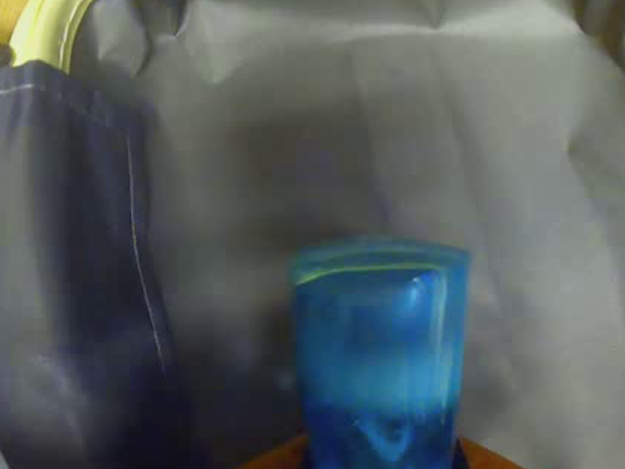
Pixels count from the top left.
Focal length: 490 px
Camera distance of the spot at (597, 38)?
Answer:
Around 15.4 cm.
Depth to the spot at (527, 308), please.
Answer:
Around 17.1 cm.
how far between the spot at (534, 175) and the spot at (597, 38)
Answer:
Around 7.3 cm.
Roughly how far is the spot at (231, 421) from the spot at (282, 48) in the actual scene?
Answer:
Around 17.2 cm.
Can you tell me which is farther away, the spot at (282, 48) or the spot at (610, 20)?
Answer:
The spot at (282, 48).
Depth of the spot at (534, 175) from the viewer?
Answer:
Around 17.5 cm.
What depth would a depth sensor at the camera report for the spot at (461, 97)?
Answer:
Around 18.2 cm.
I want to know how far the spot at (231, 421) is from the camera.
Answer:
Around 16.6 cm.
